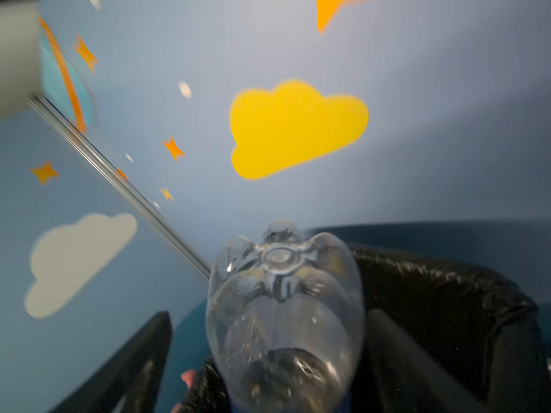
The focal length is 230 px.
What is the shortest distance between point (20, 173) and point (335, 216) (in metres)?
0.775

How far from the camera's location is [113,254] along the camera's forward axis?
2.229ft

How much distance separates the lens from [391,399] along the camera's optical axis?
8.8 centimetres

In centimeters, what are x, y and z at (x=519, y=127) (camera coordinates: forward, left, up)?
(22.4, -22.9, 7.1)

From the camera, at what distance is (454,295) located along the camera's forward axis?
9.91 inches

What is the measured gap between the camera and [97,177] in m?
0.667

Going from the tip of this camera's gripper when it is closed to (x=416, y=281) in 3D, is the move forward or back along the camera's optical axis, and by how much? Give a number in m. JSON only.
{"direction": "forward", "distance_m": 0.181}

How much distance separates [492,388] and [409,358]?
16.3 cm

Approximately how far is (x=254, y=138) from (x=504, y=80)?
11.19 inches

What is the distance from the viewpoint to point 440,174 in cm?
28.3

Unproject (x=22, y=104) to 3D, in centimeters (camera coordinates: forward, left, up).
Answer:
(53.6, 63.6, 23.9)

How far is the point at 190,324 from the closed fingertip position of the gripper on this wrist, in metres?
0.844

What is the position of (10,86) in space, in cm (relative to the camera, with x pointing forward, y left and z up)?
(46.5, 58.2, 24.5)

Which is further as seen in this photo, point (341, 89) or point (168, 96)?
point (168, 96)

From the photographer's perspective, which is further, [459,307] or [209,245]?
[209,245]

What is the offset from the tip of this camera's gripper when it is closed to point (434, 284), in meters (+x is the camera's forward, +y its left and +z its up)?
(0.166, -0.175, -0.033)

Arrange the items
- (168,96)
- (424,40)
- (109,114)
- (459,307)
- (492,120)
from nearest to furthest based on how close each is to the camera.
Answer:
(424,40) < (492,120) < (459,307) < (168,96) < (109,114)

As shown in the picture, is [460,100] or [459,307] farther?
[459,307]

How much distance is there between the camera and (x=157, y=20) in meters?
0.297

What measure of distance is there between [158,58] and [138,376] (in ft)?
1.298

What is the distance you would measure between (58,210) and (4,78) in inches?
12.10

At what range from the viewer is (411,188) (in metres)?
0.311

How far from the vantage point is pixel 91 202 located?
654mm

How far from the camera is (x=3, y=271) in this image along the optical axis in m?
0.533

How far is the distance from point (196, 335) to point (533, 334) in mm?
848

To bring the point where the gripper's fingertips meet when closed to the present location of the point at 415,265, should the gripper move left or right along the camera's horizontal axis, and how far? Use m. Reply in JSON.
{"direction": "right", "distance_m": 0.160}

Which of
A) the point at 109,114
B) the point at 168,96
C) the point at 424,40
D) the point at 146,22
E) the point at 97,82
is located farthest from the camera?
the point at 109,114
